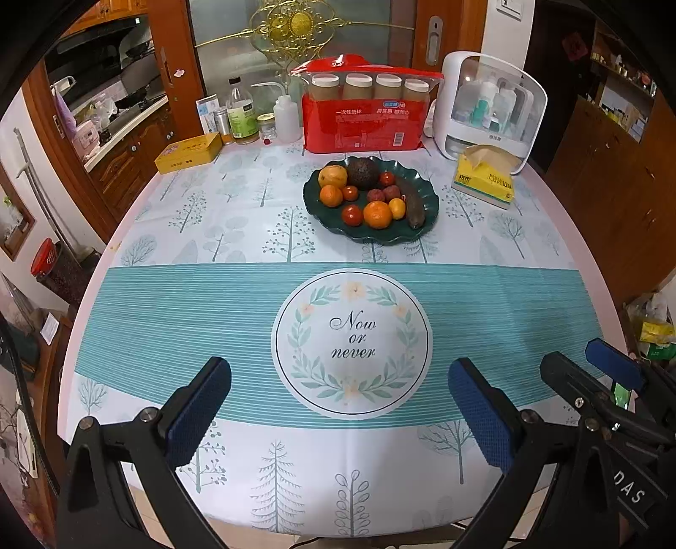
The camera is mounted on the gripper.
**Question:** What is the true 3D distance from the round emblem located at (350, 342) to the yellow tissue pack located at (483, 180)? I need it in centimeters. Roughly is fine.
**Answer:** around 42 centimetres

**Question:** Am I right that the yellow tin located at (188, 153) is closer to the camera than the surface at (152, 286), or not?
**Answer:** no

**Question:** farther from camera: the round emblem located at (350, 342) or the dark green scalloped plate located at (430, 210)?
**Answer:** the dark green scalloped plate

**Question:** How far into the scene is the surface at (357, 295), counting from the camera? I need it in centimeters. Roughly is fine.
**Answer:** around 35 centimetres

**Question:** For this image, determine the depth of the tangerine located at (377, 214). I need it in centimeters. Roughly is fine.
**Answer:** around 39 centimetres

